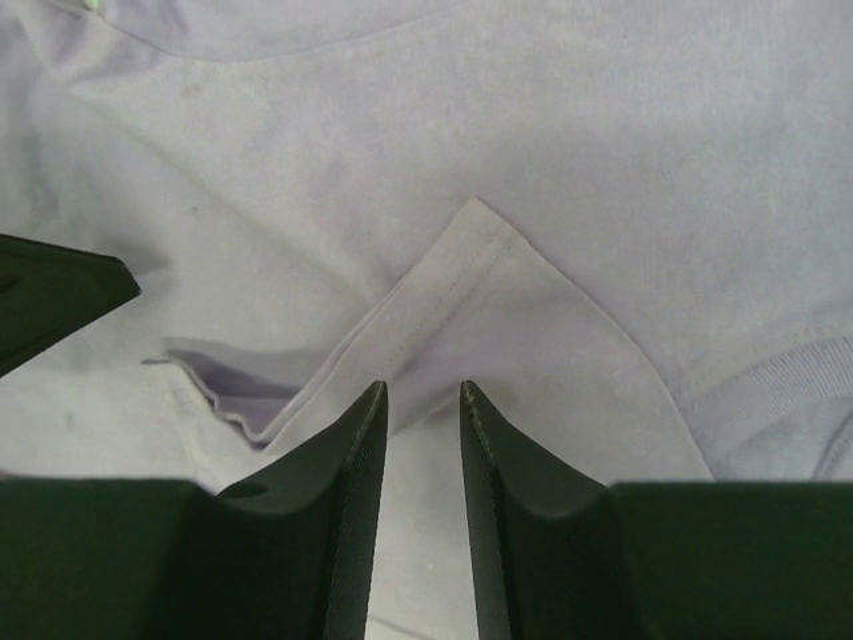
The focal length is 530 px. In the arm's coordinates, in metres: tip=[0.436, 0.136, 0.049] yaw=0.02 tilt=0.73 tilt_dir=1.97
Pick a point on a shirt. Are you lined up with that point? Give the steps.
Shirt: at (507, 294)
Where the gripper would land if it went straight down: (456, 360)
Gap right in the image ≈ 0.016 m
Gap up in the image ≈ 0.025 m
Image right, in the arm's axes = (cos(yaw), sin(yaw)) = (cos(0.02), sin(0.02)) = (1.000, 0.020)
Image up, in the arm's axes = (-sin(yaw), cos(yaw)) = (-0.020, 1.000)
Move = gap right × image right + gap up × image up = 0.016 × (1.000, 0.020) + 0.025 × (-0.020, 1.000) = (0.015, 0.025) m
New position = tip + move = (0.436, 0.136) + (0.015, 0.025) = (0.451, 0.161) m
Distance to move = √(0.015² + 0.025²) = 0.029 m
Lined up (within 0.02 m)? 0.029 ≥ 0.02, so no
